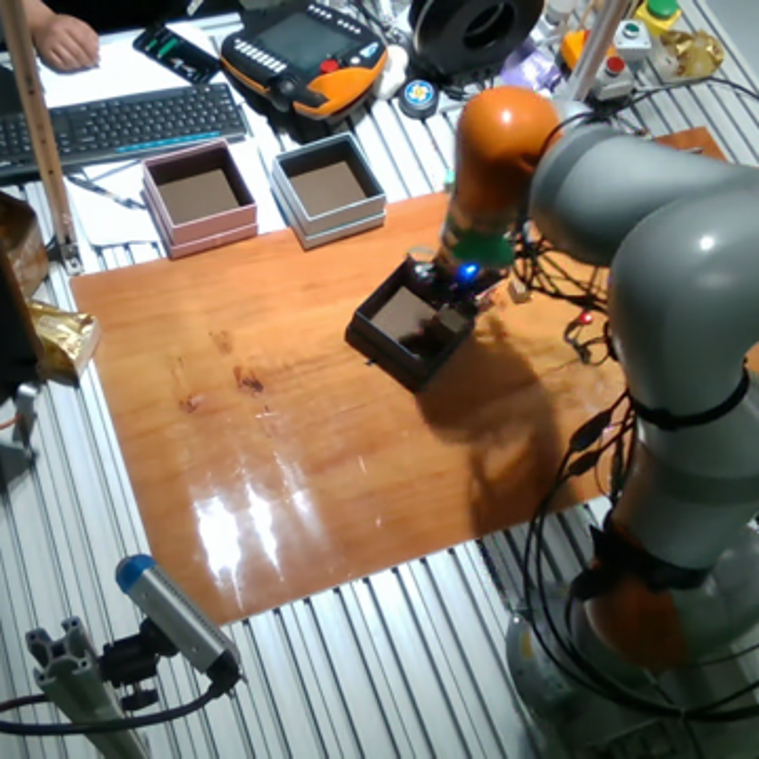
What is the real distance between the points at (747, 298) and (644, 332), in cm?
8.1
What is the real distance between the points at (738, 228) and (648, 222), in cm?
7.4
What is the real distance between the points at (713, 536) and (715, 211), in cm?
31.0
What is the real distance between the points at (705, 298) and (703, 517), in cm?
23.9
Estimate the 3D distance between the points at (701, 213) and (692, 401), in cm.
15.7
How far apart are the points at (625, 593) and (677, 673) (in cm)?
11.0
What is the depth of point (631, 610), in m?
0.94
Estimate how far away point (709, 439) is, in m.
0.84
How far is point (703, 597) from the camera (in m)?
0.93
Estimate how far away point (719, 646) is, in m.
0.95
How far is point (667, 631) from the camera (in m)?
0.94
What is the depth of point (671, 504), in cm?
89.6
